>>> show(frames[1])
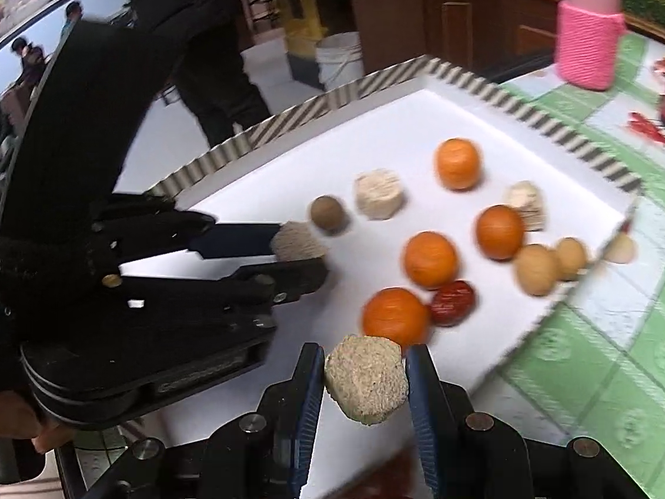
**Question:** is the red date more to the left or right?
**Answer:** Right

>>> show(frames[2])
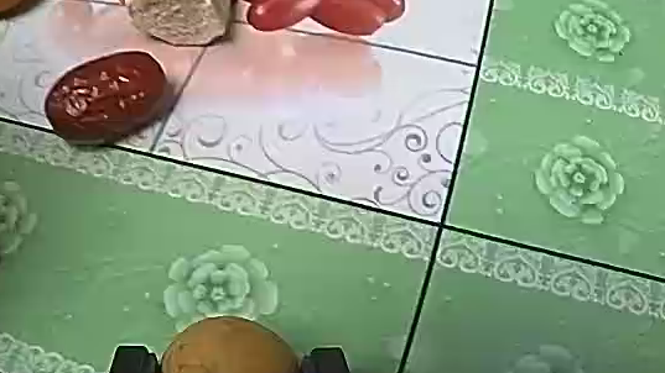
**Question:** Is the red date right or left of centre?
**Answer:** Left

